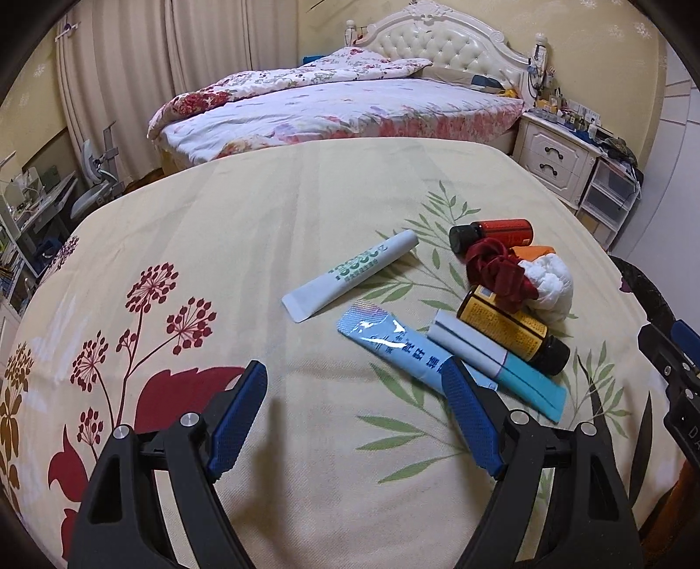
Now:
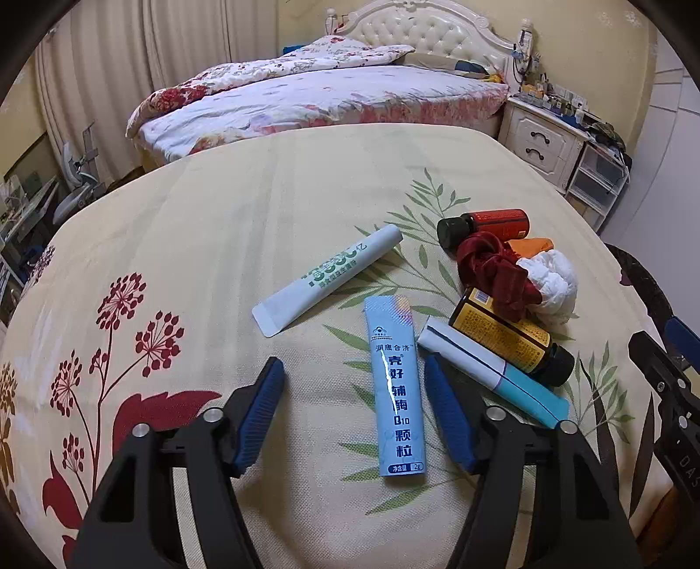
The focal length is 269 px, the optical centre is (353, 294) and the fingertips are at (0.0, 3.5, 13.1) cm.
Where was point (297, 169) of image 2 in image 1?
[322, 177]
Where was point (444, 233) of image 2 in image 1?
[455, 239]
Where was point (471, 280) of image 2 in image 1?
[477, 279]
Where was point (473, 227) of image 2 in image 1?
[481, 234]
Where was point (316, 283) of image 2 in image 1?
[342, 277]
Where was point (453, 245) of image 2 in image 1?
[463, 249]
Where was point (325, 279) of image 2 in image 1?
[350, 275]
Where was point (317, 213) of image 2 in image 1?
[341, 218]
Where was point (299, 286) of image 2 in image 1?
[326, 280]
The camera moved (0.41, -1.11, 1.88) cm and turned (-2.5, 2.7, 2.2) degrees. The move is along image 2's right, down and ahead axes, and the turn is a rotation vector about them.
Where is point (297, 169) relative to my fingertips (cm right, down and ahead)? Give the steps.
In image 1: (322, 177)
Lens distortion: small
Corrected for the turn = (322, 177) rotated by (2.5, -2.7, -2.2) degrees = (303, 163)
Shift in x = 303 - 297 = 6 px, too small to triangulate
Estimated depth: about 23.7 cm
Right of the camera: about -5.5 cm
Down from the camera: about -12.1 cm
From the fingertips = (right, down, depth) - fingertips = (-5.5, -12.1, 23.7) - (0.0, 3.5, 13.1) = (-5.5, -15.6, 10.6) cm
Is that point where the fingertips would close? no
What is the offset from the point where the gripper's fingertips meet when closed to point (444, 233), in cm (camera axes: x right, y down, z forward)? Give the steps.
In image 1: (455, 239)
Lens distortion: small
Corrected for the turn = (455, 239) rotated by (2.5, -2.7, -2.2) degrees = (439, 224)
Shift in y = 224 - 233 = -9 px, too small to triangulate
Estimated depth: about 16.1 cm
Right of the camera: about 5.8 cm
Down from the camera: about -3.8 cm
From the fingertips = (right, down, depth) - fingertips = (5.8, -3.8, 16.1) - (0.0, 3.5, 13.1) = (5.8, -7.3, 3.0) cm
Is that point where the fingertips would close? no
